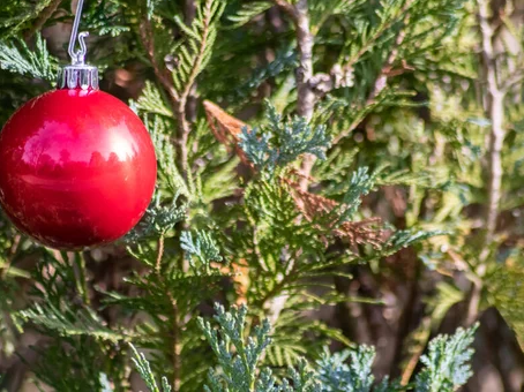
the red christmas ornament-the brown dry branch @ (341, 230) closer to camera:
red christmas ornament
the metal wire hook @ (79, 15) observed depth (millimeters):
473
